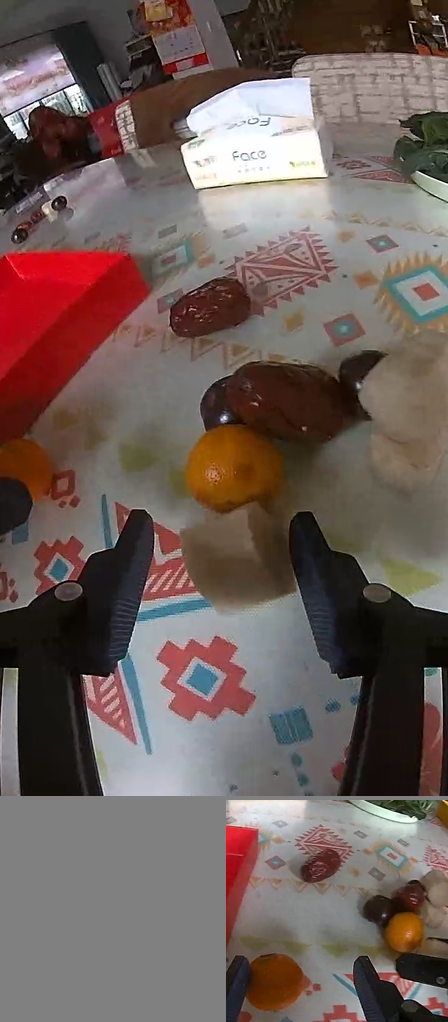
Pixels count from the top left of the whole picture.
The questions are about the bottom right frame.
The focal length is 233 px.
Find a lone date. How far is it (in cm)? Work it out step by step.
Location: (321, 866)
Edge pixels: (315, 854), (327, 878)
Span in pixels = √((327 − 315)² + (878 − 854)²) = 27 px
Physical span ≈ 2.6 cm
Distance = focal length × physical span / span in pixels = 233 × 2.6 / 27 = 22.4 cm
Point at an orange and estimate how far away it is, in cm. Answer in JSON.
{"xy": [274, 981], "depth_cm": 10.8}
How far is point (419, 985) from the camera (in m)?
0.16
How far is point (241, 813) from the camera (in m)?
0.31
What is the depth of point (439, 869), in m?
0.29
